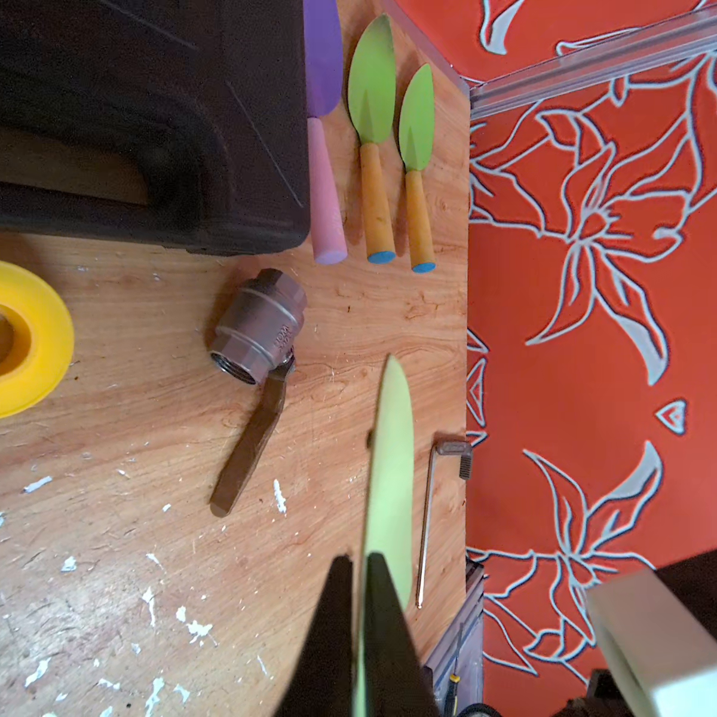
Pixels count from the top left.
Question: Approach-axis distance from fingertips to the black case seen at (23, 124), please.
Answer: 0.121 meters

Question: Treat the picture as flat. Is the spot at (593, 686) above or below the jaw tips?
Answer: below

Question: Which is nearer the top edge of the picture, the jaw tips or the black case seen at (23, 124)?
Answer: the black case seen at (23, 124)

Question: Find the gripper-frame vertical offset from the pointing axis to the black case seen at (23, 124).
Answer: 0.090 meters up

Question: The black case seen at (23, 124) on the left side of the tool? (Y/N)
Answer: Y

